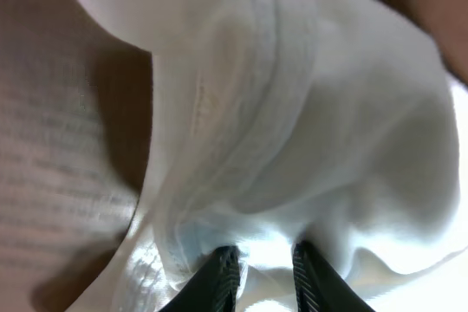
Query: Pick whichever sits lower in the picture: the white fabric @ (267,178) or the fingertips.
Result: In the picture, the fingertips appear lower than the white fabric @ (267,178).
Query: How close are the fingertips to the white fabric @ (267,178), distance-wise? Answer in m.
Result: Distance is 0.029 meters.
